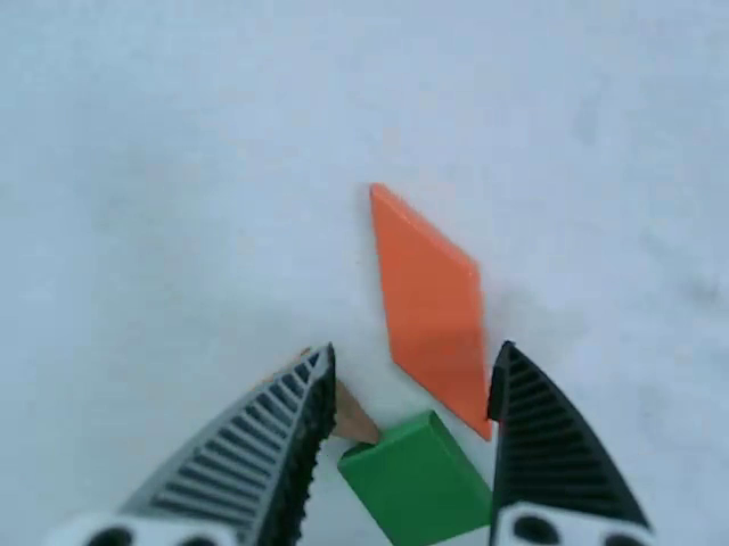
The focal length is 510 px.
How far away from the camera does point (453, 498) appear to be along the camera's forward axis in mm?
145

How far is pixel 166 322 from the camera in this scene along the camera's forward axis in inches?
6.67

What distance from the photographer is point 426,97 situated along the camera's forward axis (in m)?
0.13

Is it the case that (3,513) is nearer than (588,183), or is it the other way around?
(588,183)

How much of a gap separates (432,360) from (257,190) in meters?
0.07

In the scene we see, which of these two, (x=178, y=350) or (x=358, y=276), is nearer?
(x=358, y=276)

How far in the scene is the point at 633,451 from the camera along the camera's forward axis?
0.445ft

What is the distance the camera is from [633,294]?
0.414 feet

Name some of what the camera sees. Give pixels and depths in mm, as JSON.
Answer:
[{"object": "orange parallelogram", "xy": [431, 308], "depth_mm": 132}]

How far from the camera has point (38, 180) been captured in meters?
0.17

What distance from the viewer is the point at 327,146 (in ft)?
0.46

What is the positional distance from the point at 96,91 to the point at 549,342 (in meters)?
0.15

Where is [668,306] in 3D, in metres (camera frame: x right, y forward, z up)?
(0.073, 0.125, -0.008)

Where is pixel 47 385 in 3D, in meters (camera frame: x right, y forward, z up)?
(-0.119, 0.194, -0.042)

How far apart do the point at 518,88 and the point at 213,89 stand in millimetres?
82

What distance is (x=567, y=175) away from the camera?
12.4cm

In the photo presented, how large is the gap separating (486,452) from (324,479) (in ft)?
0.18

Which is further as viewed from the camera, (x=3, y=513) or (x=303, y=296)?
(x=3, y=513)
